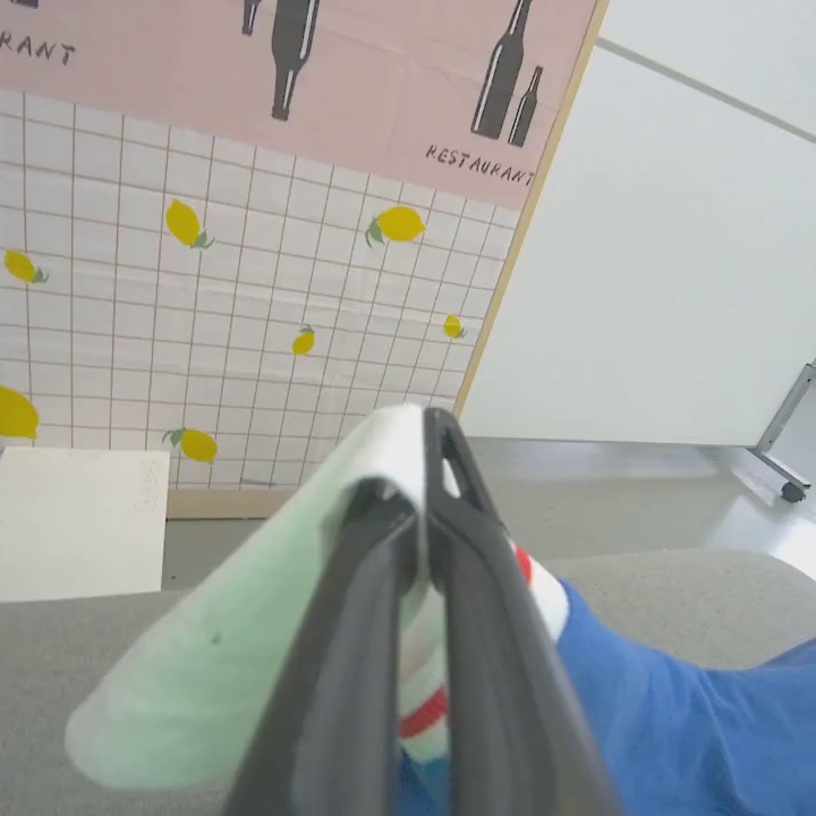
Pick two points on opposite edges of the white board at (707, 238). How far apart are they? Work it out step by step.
Physical span ≈ 78.0 cm
Edges: (632, 440), (753, 117)
Span in pixels = √((753 - 632)² + (440 - 117)²) = 345 px
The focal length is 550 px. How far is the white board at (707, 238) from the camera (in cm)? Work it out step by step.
Distance = focal length · physical span / span in pixels = 550 · 78.0 / 345 = 124.3 cm
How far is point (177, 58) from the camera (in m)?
0.617
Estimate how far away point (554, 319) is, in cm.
118.6
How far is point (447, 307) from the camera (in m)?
0.888
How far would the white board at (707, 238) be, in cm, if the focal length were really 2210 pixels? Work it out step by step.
Distance = focal length · physical span / span in pixels = 2210 · 78.0 / 345 = 499.7 cm
